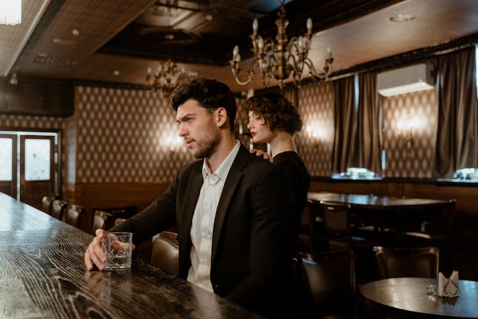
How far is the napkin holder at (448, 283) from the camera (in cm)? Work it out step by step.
Edge pixels: (453, 270), (453, 296)
Physical size ~ 13.1 cm
Size in the image = 296 - 270 = 26 px
Focal length ~ 470 px
Distance from the camera = focal length * physical size / size in the image = 470 * 13.1 / 26 = 236.8 cm
